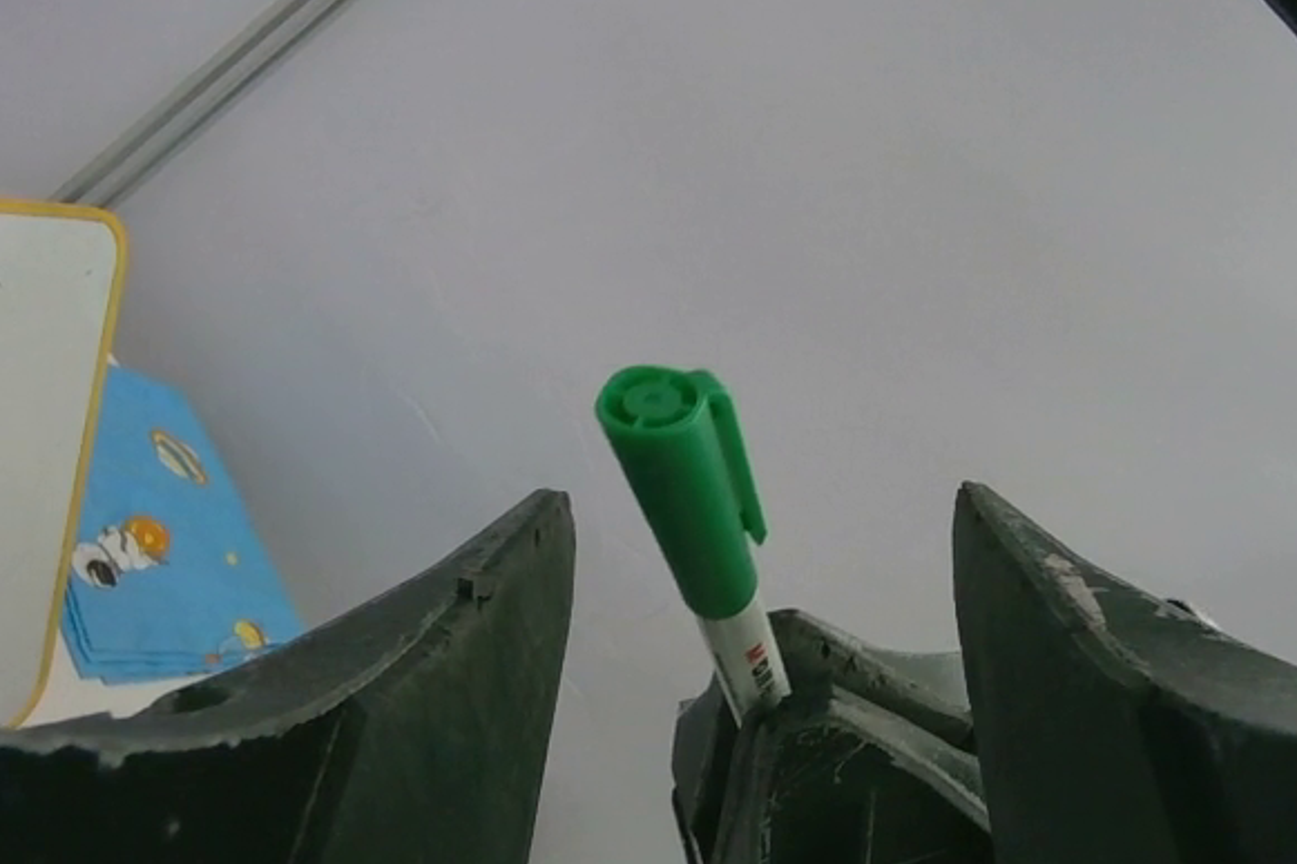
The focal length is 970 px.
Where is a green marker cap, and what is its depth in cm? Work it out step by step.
Location: (664, 409)
Opposite edges: (641, 509), (746, 460)
Apparent size = √((746 - 641)² + (509 - 460)²) = 116 px
Real size ≈ 1.3 cm
Depth = focal length × real size / apparent size = 970 × 1.3 / 116 = 10.9 cm
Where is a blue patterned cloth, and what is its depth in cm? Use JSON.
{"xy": [177, 608], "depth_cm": 67.3}
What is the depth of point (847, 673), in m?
0.17
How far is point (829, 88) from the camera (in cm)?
78.4
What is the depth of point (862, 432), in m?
0.78
